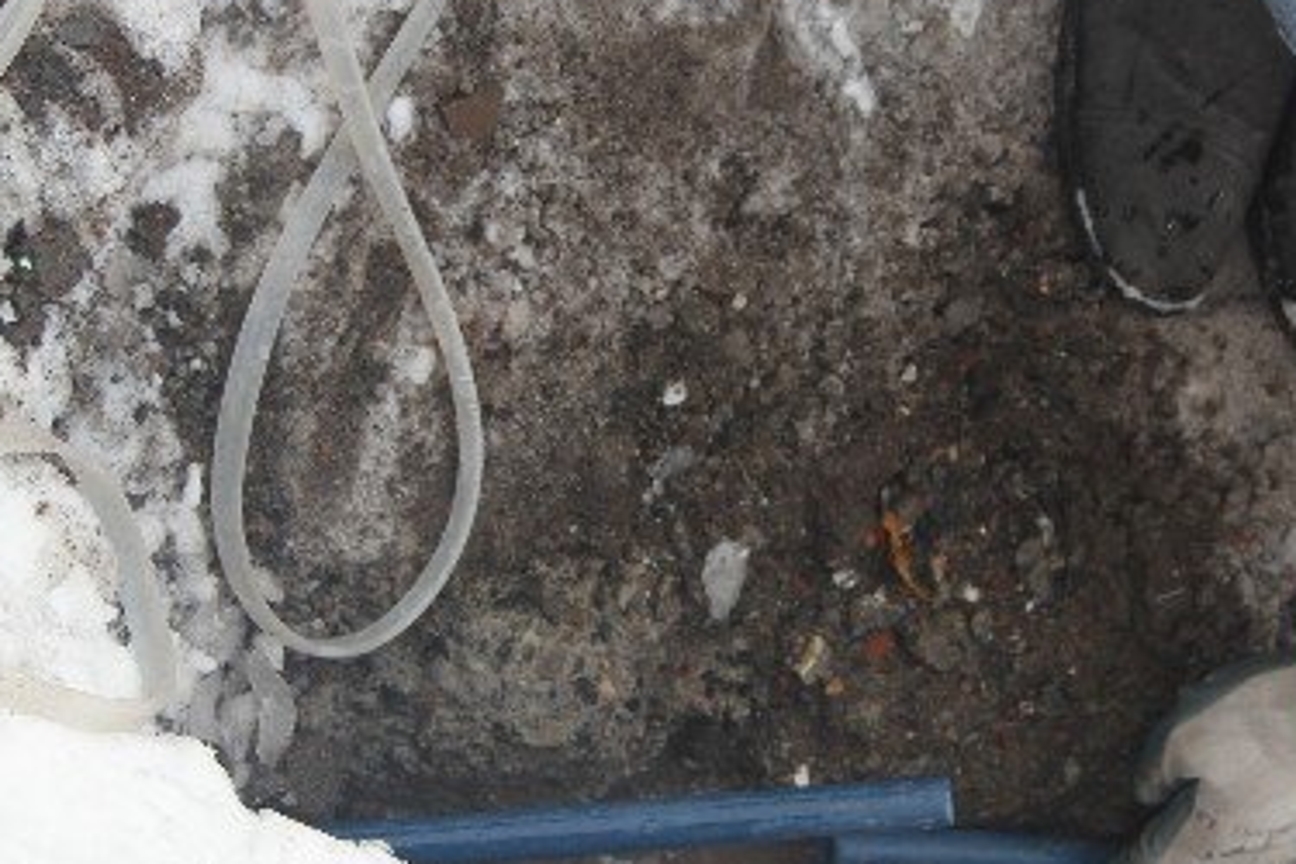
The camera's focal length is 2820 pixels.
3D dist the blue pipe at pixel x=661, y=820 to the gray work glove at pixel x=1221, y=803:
36cm.
